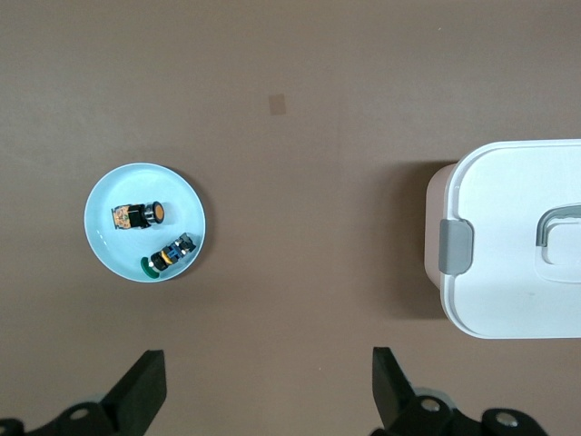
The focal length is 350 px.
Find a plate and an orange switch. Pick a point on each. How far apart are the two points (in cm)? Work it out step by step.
Plate: at (105, 245), depth ≈ 55.9 cm
Orange switch: at (138, 215), depth ≈ 52.0 cm
Offset across the image ≈ 8.4 cm
Depth offset = 55.9 - 52.0 = 3.9 cm
Total distance = sqrt(offset across the image^2 + depth offset^2) = sqrt(8.4^2 + 3.9^2) = 9.3 cm
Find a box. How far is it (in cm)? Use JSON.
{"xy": [507, 236], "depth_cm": 41.5}
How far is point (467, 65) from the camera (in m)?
0.522
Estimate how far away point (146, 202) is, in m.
0.549
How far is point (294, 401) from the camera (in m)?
0.598
